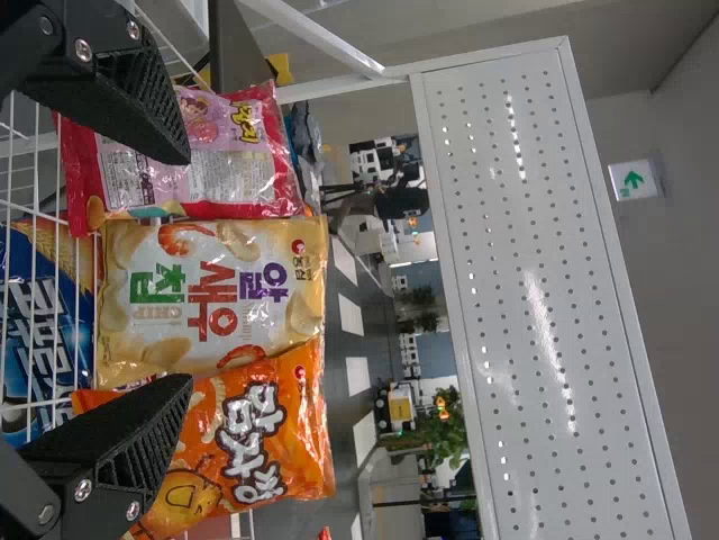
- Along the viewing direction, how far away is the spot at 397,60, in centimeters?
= 197.9
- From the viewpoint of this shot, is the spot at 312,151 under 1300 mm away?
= No.
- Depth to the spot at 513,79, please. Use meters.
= 0.512
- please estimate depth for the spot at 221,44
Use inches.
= 55.2
